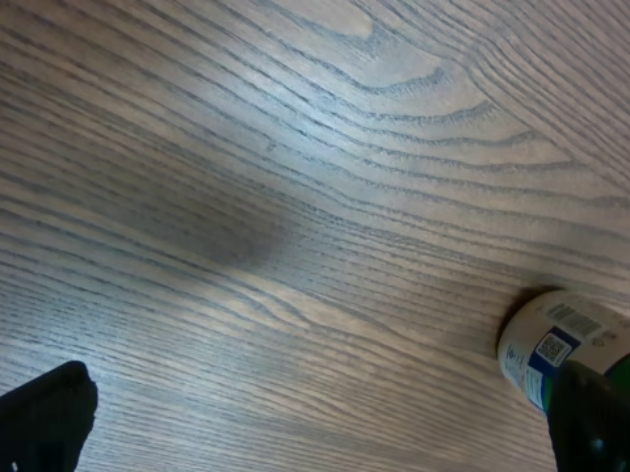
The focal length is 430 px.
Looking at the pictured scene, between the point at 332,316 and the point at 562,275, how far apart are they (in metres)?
0.141

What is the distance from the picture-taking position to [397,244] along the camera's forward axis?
0.215 meters

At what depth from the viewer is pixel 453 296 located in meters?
0.235

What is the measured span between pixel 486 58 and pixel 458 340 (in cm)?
15.0

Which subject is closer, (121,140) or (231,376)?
(121,140)

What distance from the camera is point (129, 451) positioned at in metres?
0.211

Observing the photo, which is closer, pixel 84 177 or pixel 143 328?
pixel 84 177

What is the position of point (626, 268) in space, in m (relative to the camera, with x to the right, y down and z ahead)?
(0.190, 0.020, 0.263)

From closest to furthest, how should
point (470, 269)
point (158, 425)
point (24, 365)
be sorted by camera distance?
point (24, 365), point (158, 425), point (470, 269)

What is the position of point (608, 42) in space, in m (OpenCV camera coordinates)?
(0.144, -0.095, 0.212)

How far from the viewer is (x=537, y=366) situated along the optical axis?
21.9 cm

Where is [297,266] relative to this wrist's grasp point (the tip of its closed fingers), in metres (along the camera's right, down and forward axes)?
(-0.005, -0.019, 0.109)

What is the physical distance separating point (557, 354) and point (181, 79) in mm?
214

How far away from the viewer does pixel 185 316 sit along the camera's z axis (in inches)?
7.75

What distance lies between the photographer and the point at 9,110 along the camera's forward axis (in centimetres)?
15.4

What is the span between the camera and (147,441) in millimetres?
212

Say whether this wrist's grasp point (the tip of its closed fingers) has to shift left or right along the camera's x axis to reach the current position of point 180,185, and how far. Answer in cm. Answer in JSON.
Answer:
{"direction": "left", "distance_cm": 5.3}

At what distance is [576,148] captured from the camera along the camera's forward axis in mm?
226

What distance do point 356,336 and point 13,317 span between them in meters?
0.159

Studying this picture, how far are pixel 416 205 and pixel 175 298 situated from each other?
123mm

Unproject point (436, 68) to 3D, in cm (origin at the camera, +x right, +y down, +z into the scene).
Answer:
(5.4, -7.5, 19.2)

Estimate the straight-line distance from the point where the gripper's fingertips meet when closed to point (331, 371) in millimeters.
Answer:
140

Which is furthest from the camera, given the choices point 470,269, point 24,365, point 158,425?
point 470,269

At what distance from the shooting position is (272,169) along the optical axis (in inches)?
7.35

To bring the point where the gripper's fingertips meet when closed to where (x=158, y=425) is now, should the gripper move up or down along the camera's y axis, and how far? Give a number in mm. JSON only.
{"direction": "down", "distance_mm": 62}

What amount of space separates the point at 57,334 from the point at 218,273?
0.075 meters
